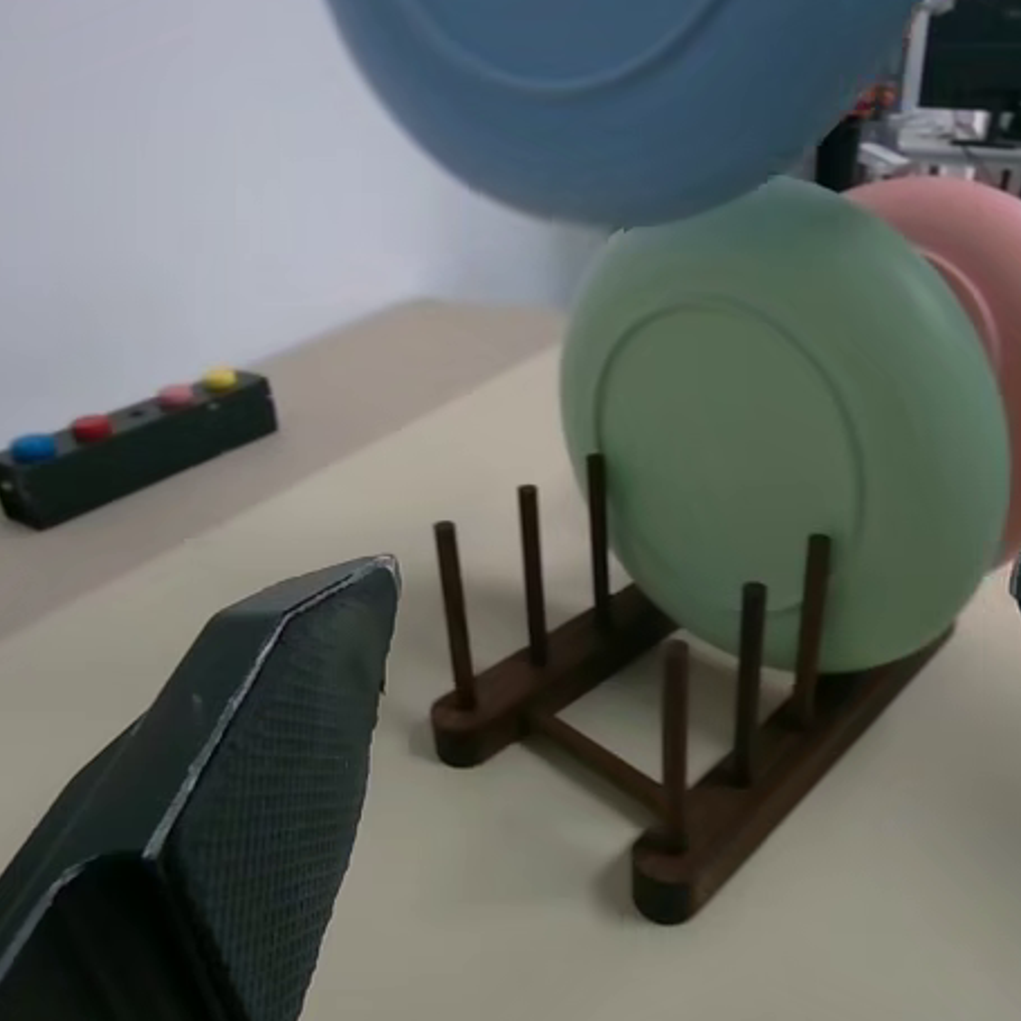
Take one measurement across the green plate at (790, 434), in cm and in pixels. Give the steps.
True size ≈ 14.2 cm
Edge pixels: (611, 497), (988, 366)
Apparent size = √((988 - 611)² + (497 - 366)²) = 399 px
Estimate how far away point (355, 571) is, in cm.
9.2
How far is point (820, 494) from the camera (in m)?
0.28
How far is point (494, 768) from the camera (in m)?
0.32
